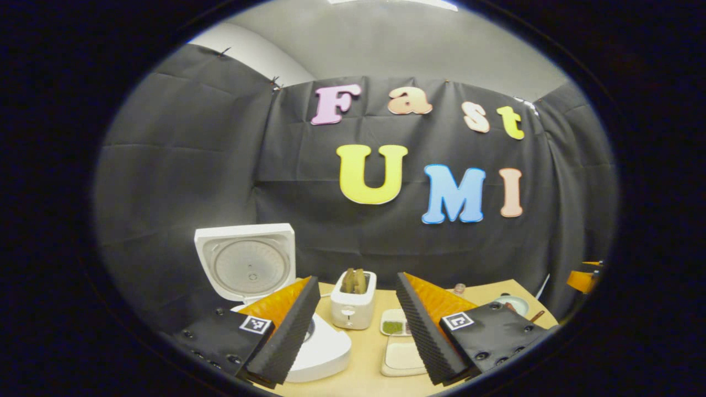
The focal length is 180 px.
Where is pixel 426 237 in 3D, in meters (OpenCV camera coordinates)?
(0.367, 0.210, 0.826)

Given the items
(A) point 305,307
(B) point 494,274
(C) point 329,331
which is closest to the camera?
(A) point 305,307

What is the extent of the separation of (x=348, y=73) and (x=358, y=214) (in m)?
2.25

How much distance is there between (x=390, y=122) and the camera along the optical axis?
0.84 metres

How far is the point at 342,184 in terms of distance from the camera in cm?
89.1

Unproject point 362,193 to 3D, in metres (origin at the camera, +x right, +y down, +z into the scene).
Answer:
(0.044, -0.044, 0.881)

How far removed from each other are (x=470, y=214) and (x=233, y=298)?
108.3cm

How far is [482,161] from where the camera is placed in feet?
2.50

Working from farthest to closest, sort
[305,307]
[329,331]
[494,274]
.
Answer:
[494,274] > [329,331] > [305,307]

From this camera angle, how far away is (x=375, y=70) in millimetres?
1669

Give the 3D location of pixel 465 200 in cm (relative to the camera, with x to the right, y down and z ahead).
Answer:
(57.9, -0.3, 78.7)

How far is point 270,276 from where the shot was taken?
0.42m

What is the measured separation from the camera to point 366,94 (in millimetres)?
865

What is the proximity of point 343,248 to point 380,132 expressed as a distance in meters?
0.73

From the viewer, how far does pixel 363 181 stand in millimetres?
878

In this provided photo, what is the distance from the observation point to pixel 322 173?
0.91 metres

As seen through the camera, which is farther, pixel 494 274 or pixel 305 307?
pixel 494 274

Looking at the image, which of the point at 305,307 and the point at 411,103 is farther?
the point at 411,103

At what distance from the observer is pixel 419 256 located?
833 mm

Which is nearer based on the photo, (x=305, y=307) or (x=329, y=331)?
(x=305, y=307)

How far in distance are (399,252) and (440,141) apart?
0.70 metres

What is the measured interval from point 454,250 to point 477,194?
35.8cm

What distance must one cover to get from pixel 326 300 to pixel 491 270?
955 mm
